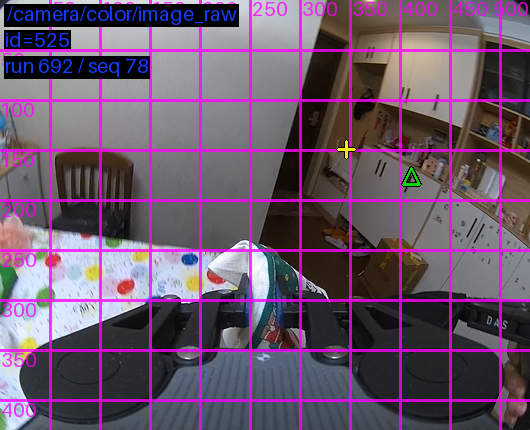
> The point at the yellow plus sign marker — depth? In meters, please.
2.76
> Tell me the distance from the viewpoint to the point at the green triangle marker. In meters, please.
1.71
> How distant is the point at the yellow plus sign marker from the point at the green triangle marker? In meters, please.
1.17
